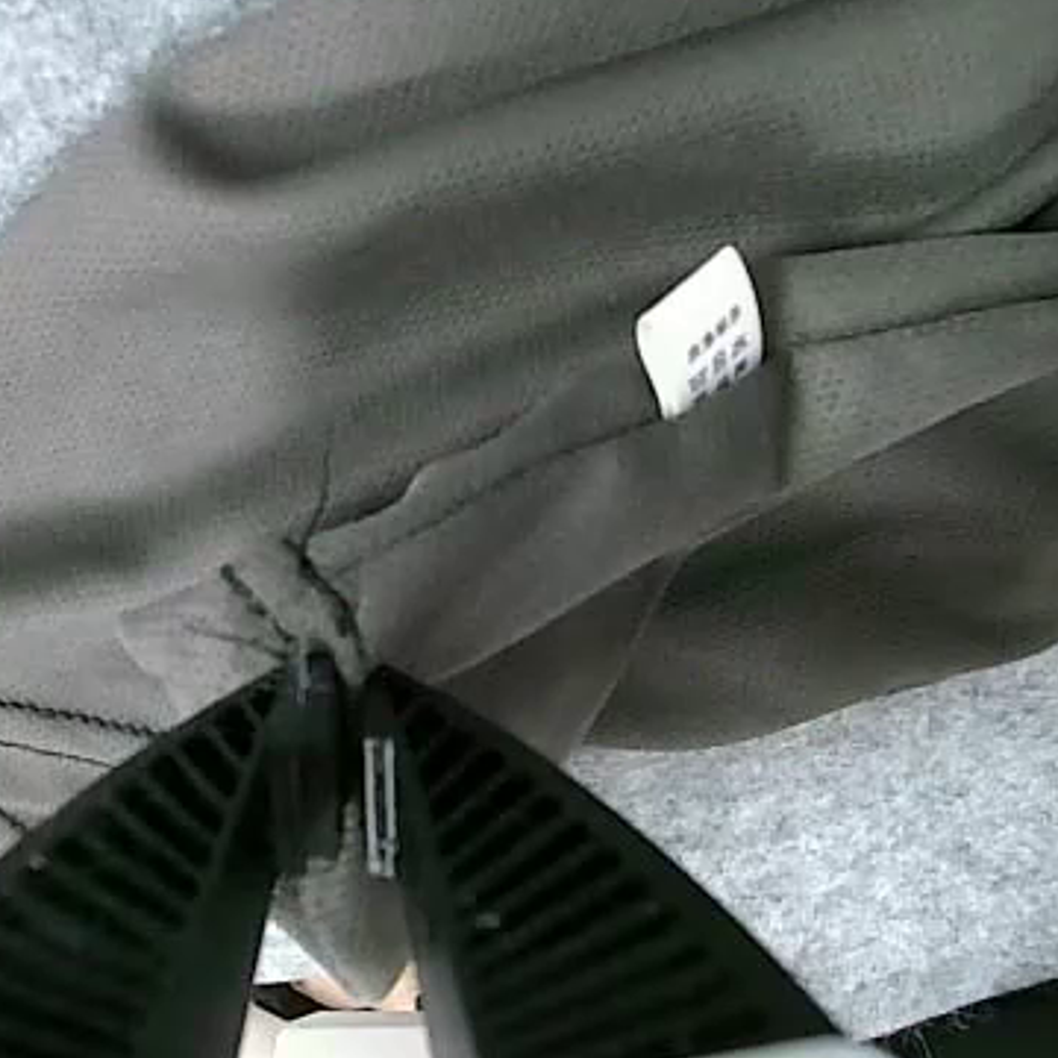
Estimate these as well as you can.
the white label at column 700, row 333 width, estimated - 16mm
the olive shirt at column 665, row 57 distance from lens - 154mm
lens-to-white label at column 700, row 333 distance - 167mm
